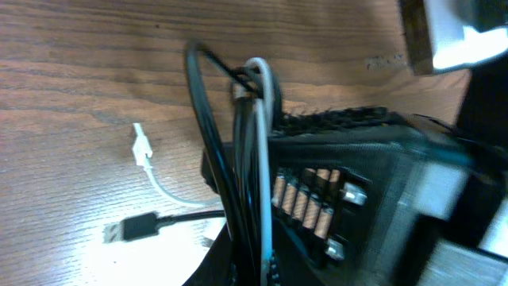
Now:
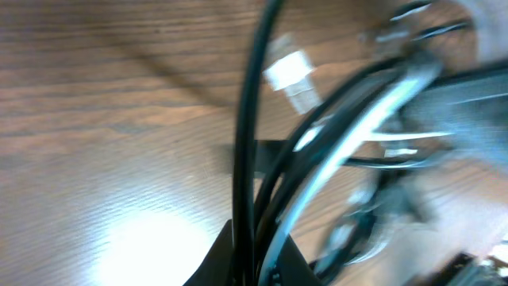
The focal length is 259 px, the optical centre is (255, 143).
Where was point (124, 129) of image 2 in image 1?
[106, 118]
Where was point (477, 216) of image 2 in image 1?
hidden
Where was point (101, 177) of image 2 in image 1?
[73, 163]
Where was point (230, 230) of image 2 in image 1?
on the gripper
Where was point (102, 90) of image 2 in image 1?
[90, 76]
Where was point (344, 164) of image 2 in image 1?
hidden
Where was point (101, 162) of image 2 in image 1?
[75, 148]
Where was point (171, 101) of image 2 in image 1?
[160, 97]
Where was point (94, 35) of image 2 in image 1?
[92, 20]
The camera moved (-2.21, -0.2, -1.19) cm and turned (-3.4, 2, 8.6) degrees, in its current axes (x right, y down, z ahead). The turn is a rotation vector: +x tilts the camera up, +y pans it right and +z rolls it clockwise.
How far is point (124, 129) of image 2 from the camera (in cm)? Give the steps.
Match in image 1: (106, 118)
Lens distortion: small
With the camera's turn undone = (106, 118) rotated by (3.4, -2, -8.6) degrees = (90, 126)
Shift in x = 90 - 124 = -34 px
Pixels from centre = 90 - 255 = -165 px
Depth = (focal length * move right - pixels from centre * move ahead) / shift = (259 * (-2.21) - (-165) * (-1.19)) / (-34) = (-572.39 - 196.35) / (-34) = -768.74 / (-34) = 22.6 cm
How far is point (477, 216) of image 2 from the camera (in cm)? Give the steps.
Match in image 1: hidden, so can't triangulate
Estimated depth ≈ 52.3 cm
